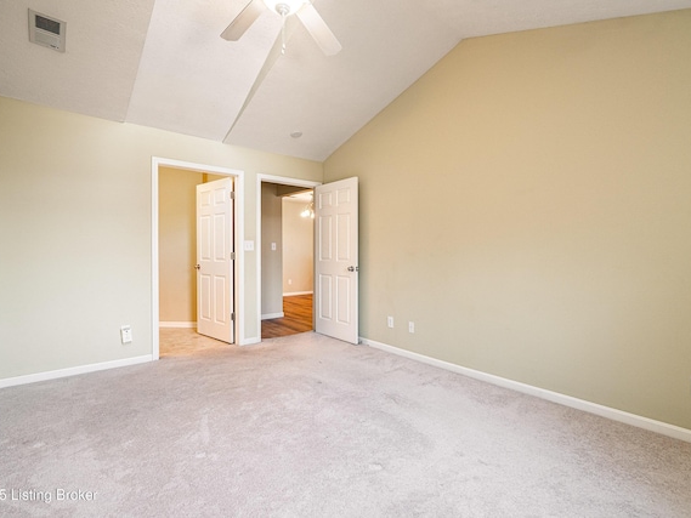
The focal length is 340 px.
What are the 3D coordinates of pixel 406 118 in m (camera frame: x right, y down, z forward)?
(0.67, -1.55, 3.77)

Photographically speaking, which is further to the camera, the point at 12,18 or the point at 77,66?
the point at 77,66

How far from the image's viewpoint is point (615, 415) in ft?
7.74

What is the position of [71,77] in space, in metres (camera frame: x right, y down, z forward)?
(-2.24, -1.49, 2.85)

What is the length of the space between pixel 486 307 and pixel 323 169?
298 cm

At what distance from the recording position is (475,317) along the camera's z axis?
3.17m

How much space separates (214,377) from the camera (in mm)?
3172

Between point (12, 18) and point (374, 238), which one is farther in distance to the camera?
point (374, 238)

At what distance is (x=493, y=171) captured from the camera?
301cm

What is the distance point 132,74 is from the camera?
9.66ft

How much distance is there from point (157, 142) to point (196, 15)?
1.52 meters

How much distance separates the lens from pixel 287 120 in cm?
390

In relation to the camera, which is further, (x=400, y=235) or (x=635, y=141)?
(x=400, y=235)

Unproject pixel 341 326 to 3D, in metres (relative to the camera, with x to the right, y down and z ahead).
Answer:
(-0.04, 0.88, 4.47)

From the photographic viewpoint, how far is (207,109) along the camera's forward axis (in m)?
3.53

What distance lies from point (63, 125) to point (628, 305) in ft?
15.8

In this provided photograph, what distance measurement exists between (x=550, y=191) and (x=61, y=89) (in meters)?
4.11

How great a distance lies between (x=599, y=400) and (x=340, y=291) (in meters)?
2.83

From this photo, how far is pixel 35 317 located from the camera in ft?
9.99

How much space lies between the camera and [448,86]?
11.0ft

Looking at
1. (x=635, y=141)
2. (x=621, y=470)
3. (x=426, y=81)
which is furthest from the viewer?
(x=426, y=81)

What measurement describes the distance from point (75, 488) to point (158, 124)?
10.5ft

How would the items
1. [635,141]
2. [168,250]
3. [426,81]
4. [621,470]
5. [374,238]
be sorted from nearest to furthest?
[621,470]
[635,141]
[426,81]
[374,238]
[168,250]
